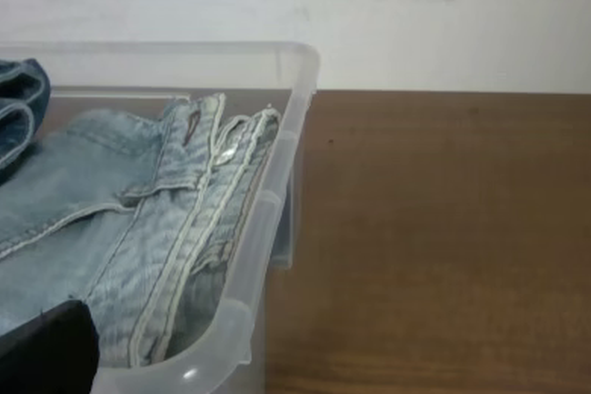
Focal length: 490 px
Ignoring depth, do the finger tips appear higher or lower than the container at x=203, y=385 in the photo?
higher
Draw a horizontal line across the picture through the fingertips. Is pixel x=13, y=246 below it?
no
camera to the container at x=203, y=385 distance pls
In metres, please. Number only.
0.126
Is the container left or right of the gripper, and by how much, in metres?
left 0.032
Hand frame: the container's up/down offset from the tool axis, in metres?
down 0.037
